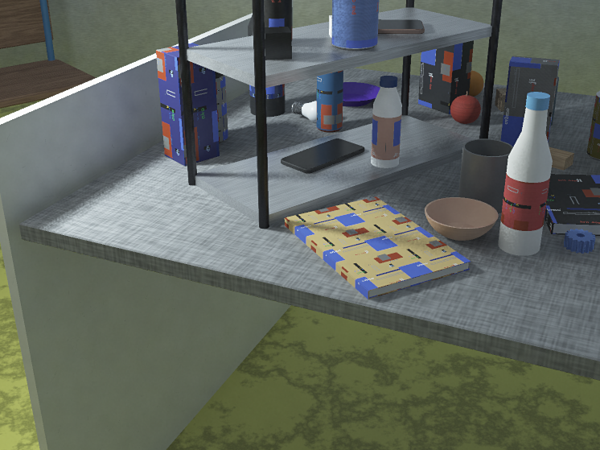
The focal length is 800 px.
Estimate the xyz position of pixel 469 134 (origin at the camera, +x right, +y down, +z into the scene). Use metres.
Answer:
(0.341, -0.183, 1.616)

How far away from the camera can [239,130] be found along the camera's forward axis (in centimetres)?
164.5

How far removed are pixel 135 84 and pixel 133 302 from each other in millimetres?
443

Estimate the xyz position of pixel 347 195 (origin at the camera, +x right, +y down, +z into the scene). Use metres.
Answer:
(0.079, -0.050, 1.341)

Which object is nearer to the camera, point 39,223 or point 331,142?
point 39,223

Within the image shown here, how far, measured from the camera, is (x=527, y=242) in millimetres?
1152

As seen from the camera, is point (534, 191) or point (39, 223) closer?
point (534, 191)

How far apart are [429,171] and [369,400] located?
31.88 inches

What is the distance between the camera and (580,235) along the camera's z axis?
46.58 inches

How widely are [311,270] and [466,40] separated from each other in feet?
1.765

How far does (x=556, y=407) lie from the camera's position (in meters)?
2.014

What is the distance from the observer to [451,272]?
1.114 m

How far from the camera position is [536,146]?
3.597 ft

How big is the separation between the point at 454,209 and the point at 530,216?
0.492 ft

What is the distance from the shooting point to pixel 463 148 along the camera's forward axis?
127.1 cm

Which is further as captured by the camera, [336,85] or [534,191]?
[336,85]

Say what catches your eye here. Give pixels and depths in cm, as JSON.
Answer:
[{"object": "bulb", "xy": [306, 109], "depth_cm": 167.0}, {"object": "gear", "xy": [579, 241], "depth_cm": 116.0}, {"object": "cube", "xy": [277, 43], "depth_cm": 121.5}, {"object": "box", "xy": [445, 76], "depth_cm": 170.2}]

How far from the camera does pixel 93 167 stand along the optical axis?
143.8cm
